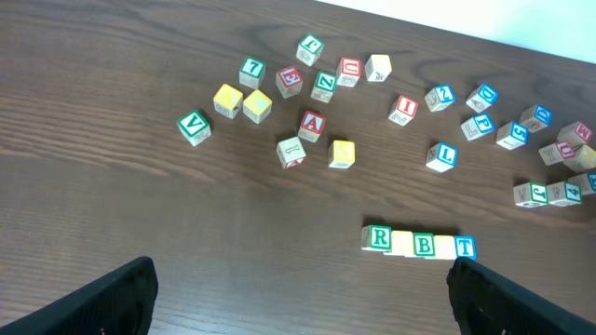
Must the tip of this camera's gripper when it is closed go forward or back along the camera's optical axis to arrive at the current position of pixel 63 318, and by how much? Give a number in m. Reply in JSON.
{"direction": "back", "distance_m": 0.033}

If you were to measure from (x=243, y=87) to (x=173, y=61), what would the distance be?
0.360 ft

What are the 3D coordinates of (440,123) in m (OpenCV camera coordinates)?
(0.231, -0.073, 0.495)

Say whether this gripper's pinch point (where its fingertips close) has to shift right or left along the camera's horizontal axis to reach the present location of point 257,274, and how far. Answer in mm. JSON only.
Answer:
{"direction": "left", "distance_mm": 53}

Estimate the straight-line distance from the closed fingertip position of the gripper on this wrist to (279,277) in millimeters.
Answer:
307

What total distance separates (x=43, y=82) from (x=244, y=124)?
0.27 metres

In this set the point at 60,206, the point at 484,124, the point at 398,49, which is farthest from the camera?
the point at 398,49

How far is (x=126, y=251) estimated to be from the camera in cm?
36.1

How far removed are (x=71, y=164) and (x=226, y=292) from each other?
0.837 feet

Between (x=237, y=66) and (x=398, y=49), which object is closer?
(x=237, y=66)

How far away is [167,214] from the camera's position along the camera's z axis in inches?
15.03

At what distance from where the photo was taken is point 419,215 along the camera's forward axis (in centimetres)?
44.0

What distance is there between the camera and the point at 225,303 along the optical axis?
36.3cm

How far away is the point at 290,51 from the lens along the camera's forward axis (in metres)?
0.49

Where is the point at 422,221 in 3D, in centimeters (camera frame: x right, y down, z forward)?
(17.7, 7.7, 43.9)

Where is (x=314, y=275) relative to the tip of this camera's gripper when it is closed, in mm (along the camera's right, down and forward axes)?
(19, 106, 295)

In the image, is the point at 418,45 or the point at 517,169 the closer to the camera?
the point at 517,169

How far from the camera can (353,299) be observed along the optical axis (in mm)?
390

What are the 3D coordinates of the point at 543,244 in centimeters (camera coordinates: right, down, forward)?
(37.5, 11.8, 46.2)

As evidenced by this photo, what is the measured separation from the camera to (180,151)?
40.8 centimetres

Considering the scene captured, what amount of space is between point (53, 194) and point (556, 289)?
0.70 meters

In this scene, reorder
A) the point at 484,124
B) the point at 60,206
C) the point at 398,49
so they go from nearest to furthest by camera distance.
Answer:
1. the point at 60,206
2. the point at 484,124
3. the point at 398,49

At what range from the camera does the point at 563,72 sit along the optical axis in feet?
1.91

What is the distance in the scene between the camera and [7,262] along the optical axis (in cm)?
33.7

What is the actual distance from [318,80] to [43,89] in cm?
37.6

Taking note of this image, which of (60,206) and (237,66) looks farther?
(237,66)

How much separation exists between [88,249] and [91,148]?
12.9 cm
